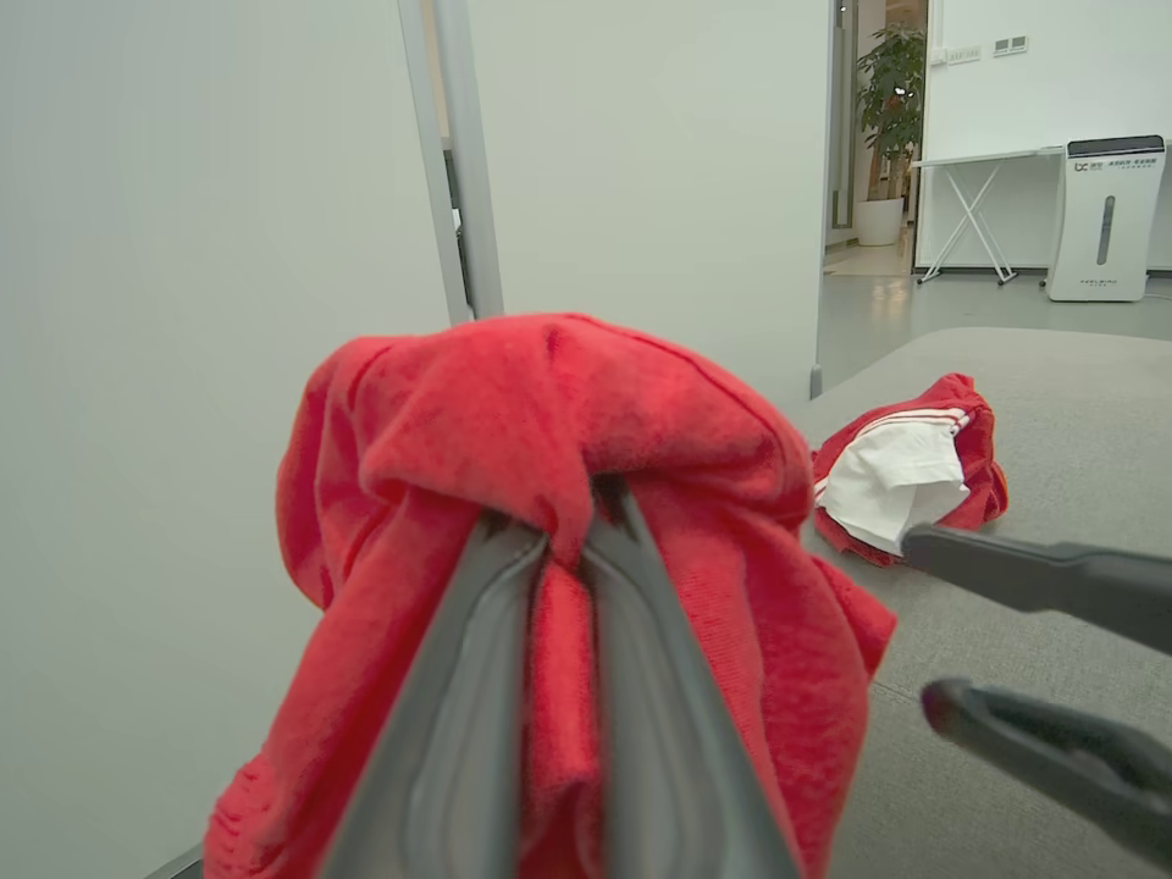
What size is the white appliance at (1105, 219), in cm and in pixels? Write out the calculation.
Physical size: about 70.4 cm
Endpoints: (1095, 300), (1116, 138)
Size in the image = sqrt((1116 - 1095)^2 + (300 - 138)^2) = 163 px
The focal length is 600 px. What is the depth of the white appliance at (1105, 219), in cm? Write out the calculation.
Depth = focal length * physical size / size in the image = 600 * 70.4 / 163 = 259.1 cm
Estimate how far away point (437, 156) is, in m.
0.679
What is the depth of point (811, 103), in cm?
117.6
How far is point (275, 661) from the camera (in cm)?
64.1
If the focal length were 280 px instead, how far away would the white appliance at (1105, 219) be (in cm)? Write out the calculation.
Depth = focal length * physical size / size in the image = 280 * 70.4 / 163 = 120.9 cm
